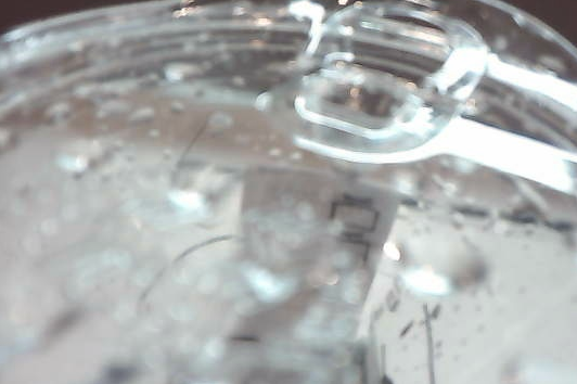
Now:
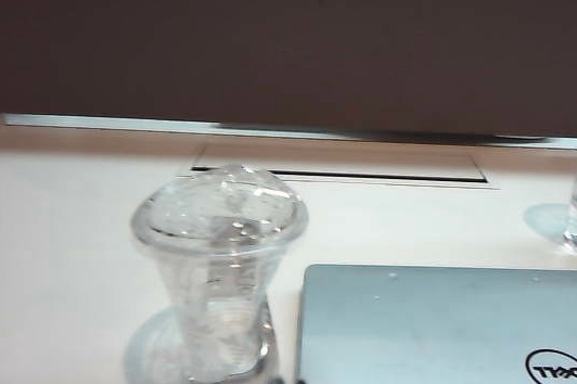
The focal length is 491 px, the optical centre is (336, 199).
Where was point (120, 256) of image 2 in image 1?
[1, 374]
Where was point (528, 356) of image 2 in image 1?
out of view
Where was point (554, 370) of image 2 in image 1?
out of view
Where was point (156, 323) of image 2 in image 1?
out of view
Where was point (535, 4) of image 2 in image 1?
out of view
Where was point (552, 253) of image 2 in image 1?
out of view
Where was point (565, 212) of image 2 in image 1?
out of view
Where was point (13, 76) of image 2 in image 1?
out of view
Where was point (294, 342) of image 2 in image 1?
out of view
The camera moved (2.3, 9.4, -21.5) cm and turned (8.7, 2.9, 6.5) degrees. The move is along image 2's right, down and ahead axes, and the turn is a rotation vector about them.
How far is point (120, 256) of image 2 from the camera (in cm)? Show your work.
In image 1: (1, 374)
Lens distortion: small
Without the rotation = (1, 374) rotated by (-8.7, -2.9, -6.5) degrees = (-36, 516)
Disparity in y = 516 - 256 = 260 px
Pixels from centre = 516 - 199 = 317 px
Depth = (focal length * move down - pixels from centre * move ahead) / disparity = (491 * 9.4 - 317 * (-21.5)) / 260 = (4615.4 - (-6815.5)) / 260 = 11430.9 / 260 = 44.0 cm
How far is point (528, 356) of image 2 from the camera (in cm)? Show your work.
In image 1: out of view, so can't triangulate
Depth ≈ 32.3 cm
